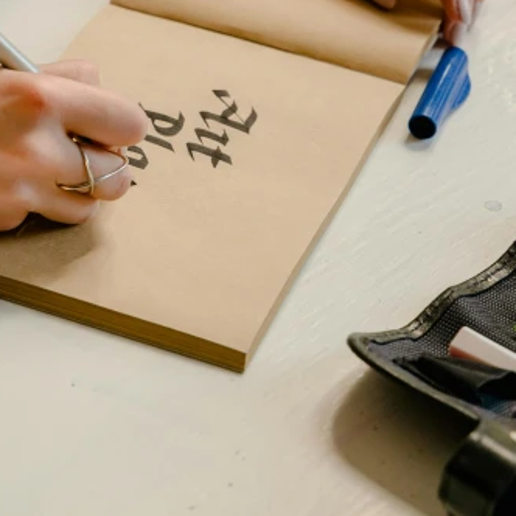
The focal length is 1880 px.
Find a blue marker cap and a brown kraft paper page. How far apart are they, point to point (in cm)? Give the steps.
Blue marker cap: at (442, 94), depth ≈ 90.0 cm
Brown kraft paper page: at (190, 190), depth ≈ 84.5 cm
Offset across the image ≈ 13.1 cm
Depth offset = 90.0 - 84.5 = 5.5 cm
Distance = √(offset across the image² + depth offset²) = √(13.1² + 5.5²) = 14.2 cm
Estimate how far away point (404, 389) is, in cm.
76.7
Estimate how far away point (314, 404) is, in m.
0.766
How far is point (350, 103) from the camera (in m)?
0.898
